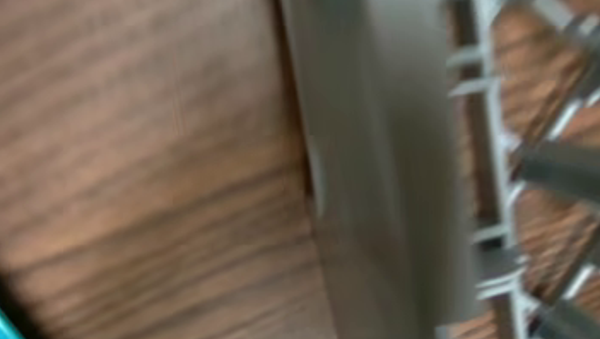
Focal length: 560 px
distance the surface at (96,154) and the surface at (306,230) Approximately 6.3 cm
distance the surface at (7,120) and the surface at (64,228) Approximately 3.2 cm
distance the surface at (238,297) and the surface at (178,211) Approximately 3.2 cm
What's the distance from my viewpoint to the surface at (238,297)? Approximately 17.7 cm
Depth reading at the surface at (96,154)? Approximately 16.9 cm
please estimate depth for the surface at (527,189) Approximately 17.4 cm
the camera and the surface at (7,120) more than 20 cm apart? No
At what distance from the camera does the surface at (64,228) appear? Approximately 17.1 cm
